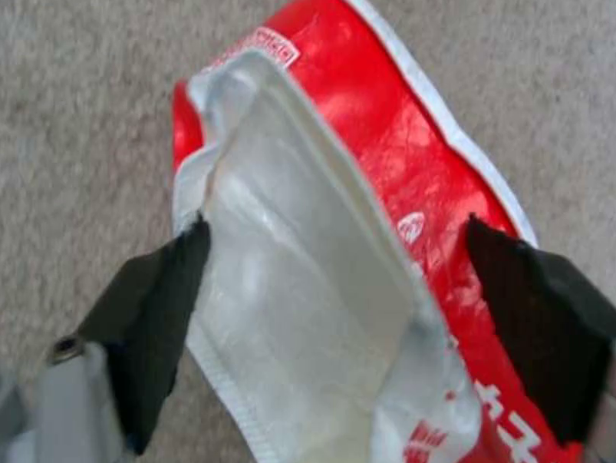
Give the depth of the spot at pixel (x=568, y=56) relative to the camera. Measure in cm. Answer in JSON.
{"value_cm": 20.4}
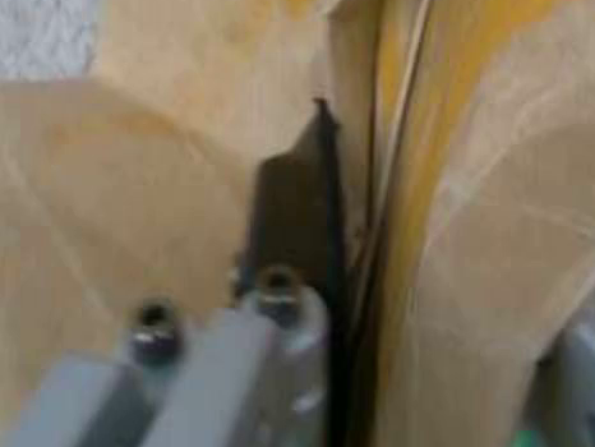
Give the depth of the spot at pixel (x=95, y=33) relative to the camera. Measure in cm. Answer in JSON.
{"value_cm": 15.7}
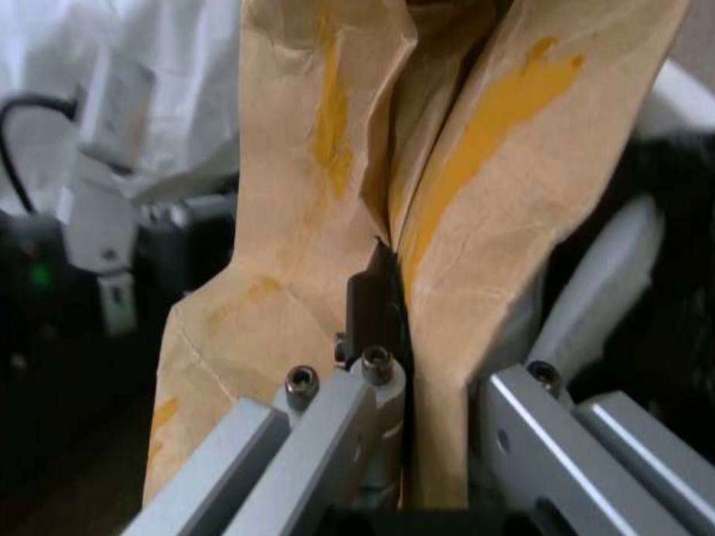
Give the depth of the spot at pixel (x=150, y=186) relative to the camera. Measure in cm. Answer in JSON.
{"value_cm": 34.1}
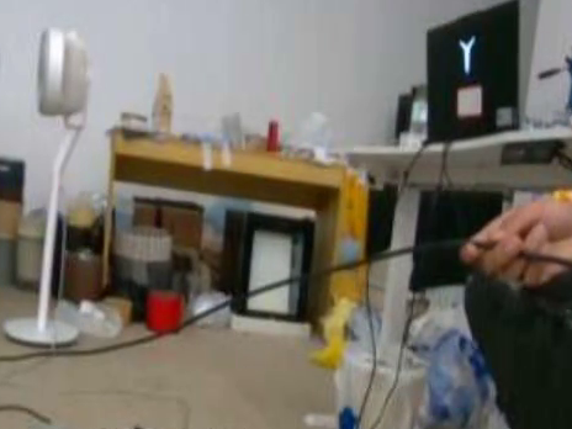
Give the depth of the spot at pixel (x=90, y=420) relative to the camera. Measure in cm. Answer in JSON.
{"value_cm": 171.7}
